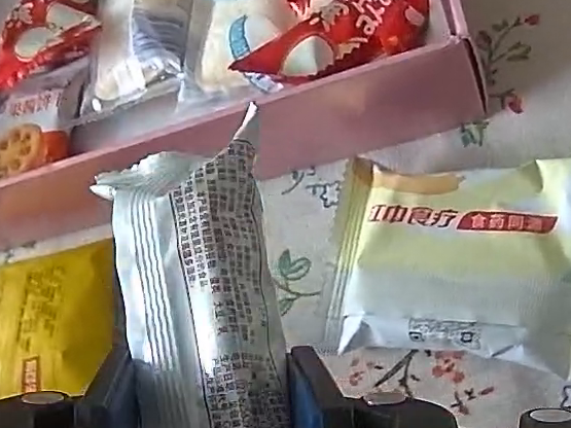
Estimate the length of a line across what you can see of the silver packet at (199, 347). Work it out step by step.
Actual span ≈ 2.6 cm
Edges: (132, 357), (283, 336)
Span in pixels = √((283 − 132)² + (357 − 336)²) = 152 px
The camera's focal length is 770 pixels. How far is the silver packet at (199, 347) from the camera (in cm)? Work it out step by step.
Distance = focal length × actual span / span in pixels = 770 × 2.6 / 152 = 13.2 cm
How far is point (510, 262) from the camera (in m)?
0.199
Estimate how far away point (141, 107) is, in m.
0.296
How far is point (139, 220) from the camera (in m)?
0.134
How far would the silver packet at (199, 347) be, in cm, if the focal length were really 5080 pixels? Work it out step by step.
Distance = focal length × actual span / span in pixels = 5080 × 2.6 / 152 = 86.9 cm
